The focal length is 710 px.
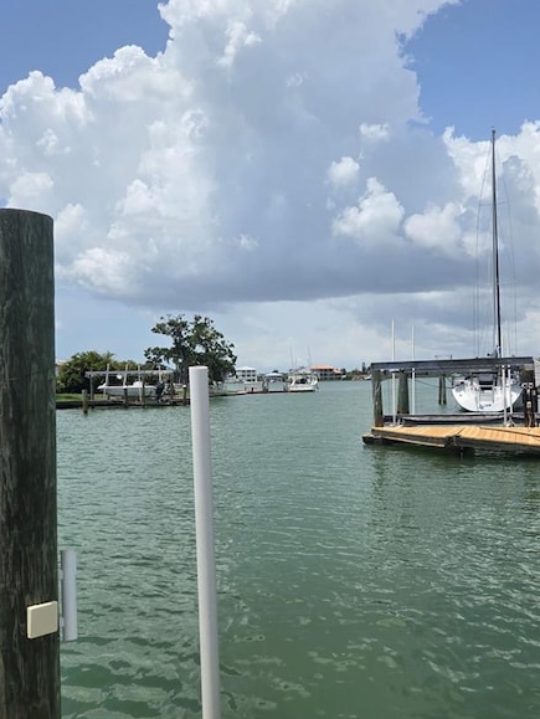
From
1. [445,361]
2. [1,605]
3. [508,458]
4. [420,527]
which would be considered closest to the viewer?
[1,605]

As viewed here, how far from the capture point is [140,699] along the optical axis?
5430mm

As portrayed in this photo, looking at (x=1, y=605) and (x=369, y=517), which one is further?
(x=369, y=517)

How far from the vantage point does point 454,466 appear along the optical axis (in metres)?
20.6

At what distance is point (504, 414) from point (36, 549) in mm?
31560

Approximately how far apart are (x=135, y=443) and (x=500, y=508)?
2014 centimetres

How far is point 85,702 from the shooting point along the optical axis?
542cm

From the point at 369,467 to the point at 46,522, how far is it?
59.8ft

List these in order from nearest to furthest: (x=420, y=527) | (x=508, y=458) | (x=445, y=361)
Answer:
(x=420, y=527), (x=508, y=458), (x=445, y=361)

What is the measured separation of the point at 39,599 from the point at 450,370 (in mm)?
27634

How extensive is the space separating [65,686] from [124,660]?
66 cm

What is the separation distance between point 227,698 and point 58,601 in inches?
111

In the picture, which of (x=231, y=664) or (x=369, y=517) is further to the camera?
(x=369, y=517)

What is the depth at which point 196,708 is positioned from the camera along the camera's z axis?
529 centimetres

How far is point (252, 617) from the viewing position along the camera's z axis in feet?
23.9

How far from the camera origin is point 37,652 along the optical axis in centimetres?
281

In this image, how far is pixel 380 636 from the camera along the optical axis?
6659 millimetres

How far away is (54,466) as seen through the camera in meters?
2.97

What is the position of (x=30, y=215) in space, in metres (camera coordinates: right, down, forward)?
(-0.95, -0.57, 2.91)

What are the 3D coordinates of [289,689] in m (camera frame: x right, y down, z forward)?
(0.16, 2.66, 5.55)

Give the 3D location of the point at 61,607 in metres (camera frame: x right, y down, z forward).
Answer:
(-0.91, 1.09, 3.08)

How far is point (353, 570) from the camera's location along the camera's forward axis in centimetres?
915

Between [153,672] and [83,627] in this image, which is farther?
[83,627]
